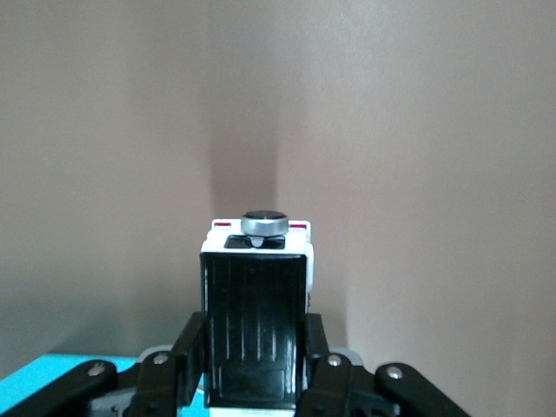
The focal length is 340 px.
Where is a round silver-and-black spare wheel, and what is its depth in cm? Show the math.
Position in the image: (265, 222)
Opposite edges: (241, 224), (287, 224)
Size in the image = 287 - 241 = 46 px
Physical size ≈ 2.3 cm
Distance = focal length · physical size / size in the image = 340 · 2.3 / 46 = 17.0 cm
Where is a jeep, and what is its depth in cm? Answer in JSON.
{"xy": [256, 326], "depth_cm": 15.2}
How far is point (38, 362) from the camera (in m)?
0.31
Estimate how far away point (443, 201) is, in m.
0.29
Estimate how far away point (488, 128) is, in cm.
27.9
